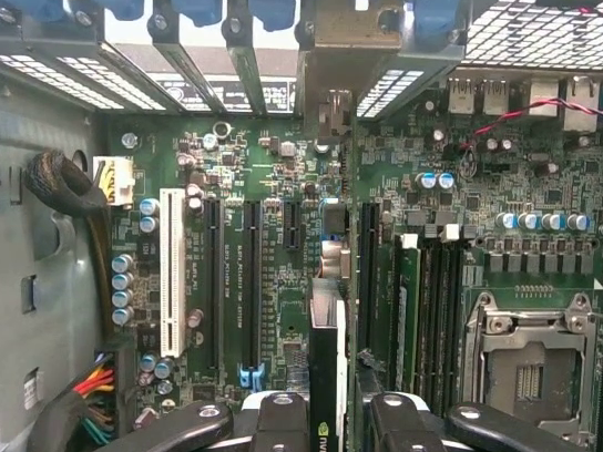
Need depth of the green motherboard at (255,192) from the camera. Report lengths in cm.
Approximately 23 centimeters
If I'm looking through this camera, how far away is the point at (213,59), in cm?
Approximately 14 centimeters
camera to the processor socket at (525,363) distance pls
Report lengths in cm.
Approximately 24 centimeters
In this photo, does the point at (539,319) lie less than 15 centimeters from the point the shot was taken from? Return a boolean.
False
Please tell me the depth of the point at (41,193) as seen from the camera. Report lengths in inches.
Approximately 6 inches
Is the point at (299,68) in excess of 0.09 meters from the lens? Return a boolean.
True
